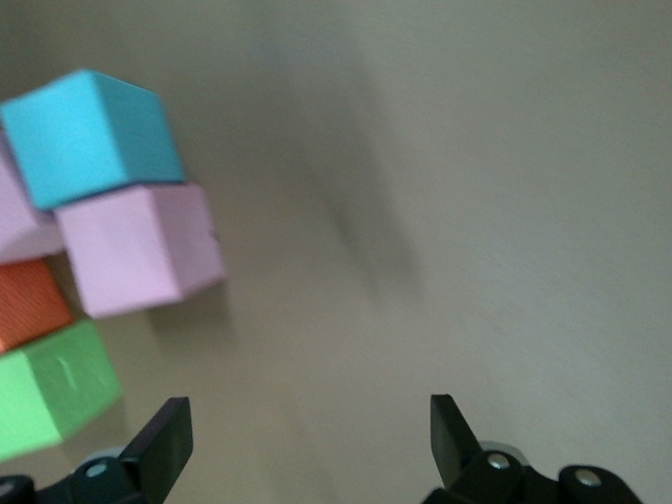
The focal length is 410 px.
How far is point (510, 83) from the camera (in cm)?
22.9
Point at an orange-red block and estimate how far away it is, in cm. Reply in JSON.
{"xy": [34, 309], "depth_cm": 26.6}
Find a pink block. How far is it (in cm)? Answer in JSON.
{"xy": [141, 242], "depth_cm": 21.4}
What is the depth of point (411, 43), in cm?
23.5
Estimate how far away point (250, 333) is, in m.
0.280
